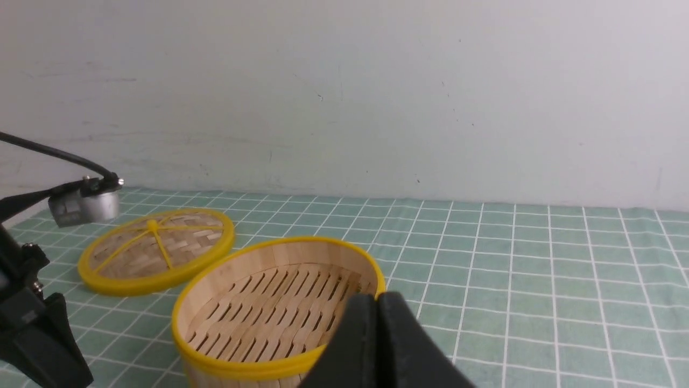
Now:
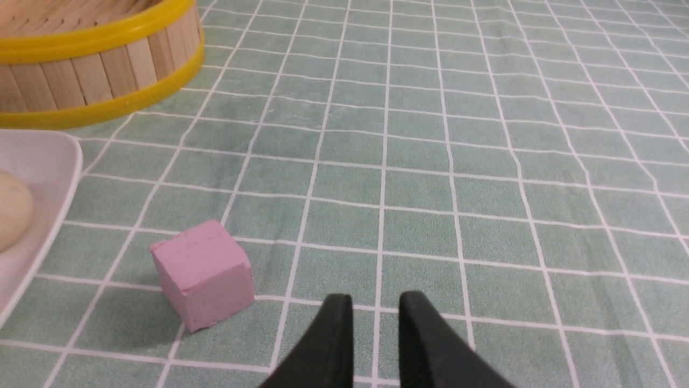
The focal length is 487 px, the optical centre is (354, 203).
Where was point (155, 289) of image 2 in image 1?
out of view
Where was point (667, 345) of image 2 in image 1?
out of view
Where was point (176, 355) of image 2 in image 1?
out of view
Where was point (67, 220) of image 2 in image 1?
out of view
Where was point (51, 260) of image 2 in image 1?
out of view
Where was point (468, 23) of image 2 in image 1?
[634, 288]
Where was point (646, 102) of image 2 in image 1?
out of view
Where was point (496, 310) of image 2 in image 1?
out of view
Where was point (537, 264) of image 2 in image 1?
out of view
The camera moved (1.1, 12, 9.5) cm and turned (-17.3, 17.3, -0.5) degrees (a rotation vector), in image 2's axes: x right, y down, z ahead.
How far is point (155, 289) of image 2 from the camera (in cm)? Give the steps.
In image 1: out of view, so can't triangulate
Depth by eye ≈ 26.6 cm
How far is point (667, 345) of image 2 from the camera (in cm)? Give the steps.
In image 1: out of view, so can't triangulate
Depth by eye ≈ 26.0 cm
